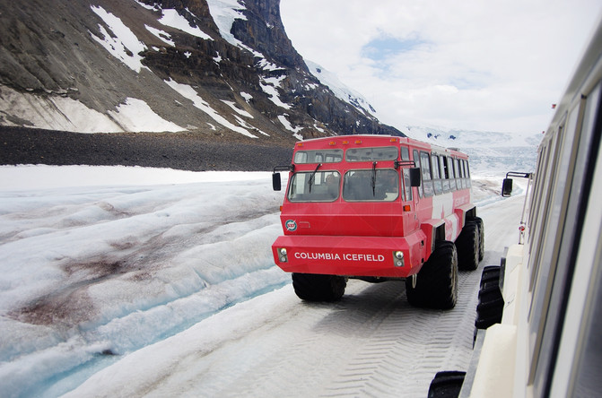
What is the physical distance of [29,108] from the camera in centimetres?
3716

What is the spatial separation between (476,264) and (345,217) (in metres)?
4.58

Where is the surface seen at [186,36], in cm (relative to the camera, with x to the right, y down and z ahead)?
(-2051, -2909, 7562)

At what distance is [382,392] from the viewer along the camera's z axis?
406 centimetres

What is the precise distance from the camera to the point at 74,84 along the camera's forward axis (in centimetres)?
4369

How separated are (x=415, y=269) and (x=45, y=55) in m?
49.5

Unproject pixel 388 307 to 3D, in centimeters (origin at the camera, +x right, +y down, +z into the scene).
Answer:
(135, 167, 655)

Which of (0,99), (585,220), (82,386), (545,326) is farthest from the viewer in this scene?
(0,99)

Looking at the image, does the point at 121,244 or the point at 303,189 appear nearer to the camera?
the point at 303,189

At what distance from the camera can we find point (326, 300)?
680 centimetres

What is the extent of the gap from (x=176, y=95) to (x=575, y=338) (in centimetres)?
6124

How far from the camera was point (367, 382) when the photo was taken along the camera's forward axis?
4.25 m

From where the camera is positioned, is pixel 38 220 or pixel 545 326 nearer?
pixel 545 326

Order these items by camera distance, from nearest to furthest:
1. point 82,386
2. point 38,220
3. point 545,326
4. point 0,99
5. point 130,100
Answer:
point 545,326 → point 82,386 → point 38,220 → point 0,99 → point 130,100

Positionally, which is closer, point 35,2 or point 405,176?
point 405,176

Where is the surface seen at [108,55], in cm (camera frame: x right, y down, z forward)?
(-2466, -1841, 5412)

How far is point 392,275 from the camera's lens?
5457 mm

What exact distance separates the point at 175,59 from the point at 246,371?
223 feet

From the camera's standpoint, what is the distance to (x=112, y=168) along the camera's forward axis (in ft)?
72.1

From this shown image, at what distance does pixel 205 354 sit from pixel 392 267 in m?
2.51

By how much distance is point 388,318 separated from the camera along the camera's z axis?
6.03 metres

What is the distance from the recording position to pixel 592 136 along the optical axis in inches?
47.8

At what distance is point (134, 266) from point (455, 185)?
680 centimetres
